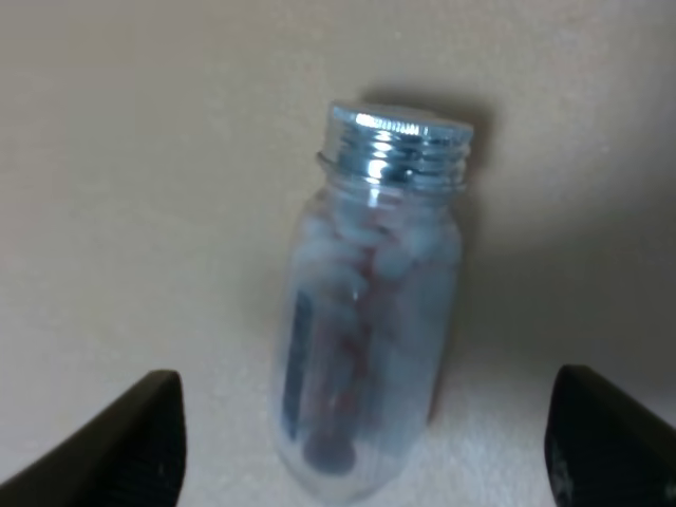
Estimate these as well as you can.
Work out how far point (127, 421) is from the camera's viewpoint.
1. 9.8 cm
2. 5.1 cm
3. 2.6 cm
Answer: 1. 9.8 cm
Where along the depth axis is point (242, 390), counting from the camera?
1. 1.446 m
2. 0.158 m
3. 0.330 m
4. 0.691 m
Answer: 2. 0.158 m
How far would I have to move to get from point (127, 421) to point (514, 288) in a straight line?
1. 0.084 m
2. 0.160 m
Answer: 1. 0.084 m
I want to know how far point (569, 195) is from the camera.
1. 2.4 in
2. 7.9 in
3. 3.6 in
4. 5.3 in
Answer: 4. 5.3 in
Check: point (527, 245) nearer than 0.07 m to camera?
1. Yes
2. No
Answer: 2. No
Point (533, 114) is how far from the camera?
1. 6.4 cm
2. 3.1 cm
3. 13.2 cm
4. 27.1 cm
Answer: 3. 13.2 cm
